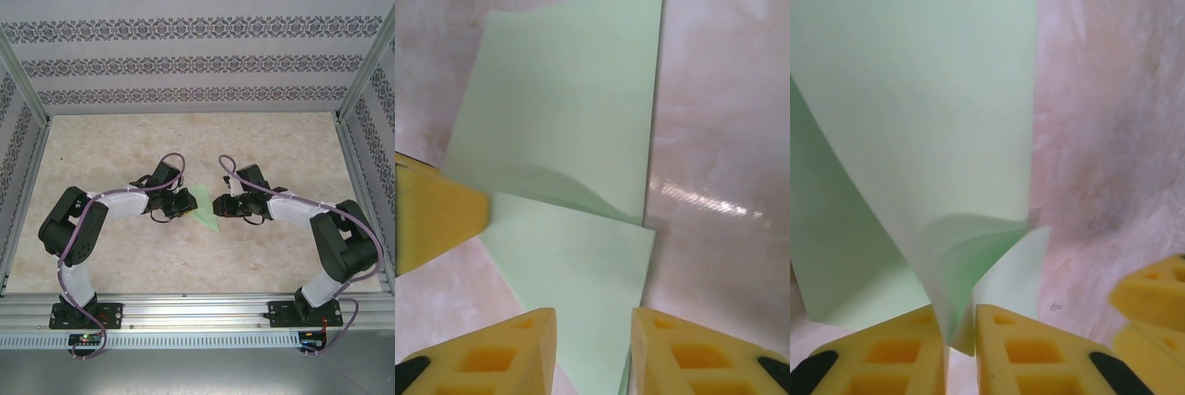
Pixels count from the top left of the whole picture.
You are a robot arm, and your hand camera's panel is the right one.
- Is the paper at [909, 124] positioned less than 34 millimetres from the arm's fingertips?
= no
